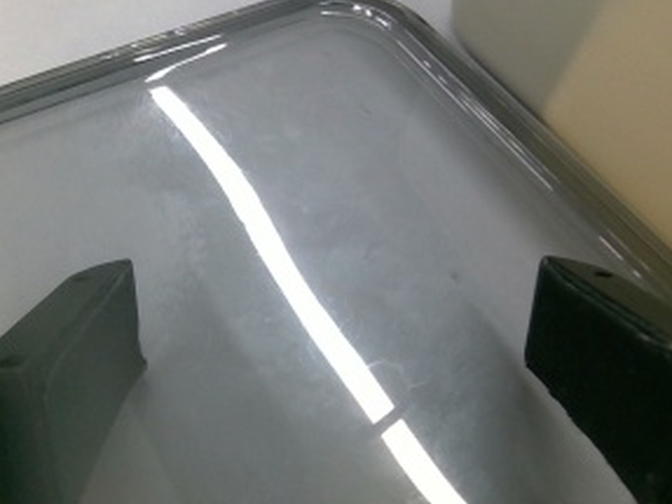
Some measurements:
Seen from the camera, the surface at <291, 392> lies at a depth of 10 centimetres.
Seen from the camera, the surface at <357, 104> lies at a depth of 14 centimetres.
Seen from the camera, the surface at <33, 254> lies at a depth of 11 centimetres.
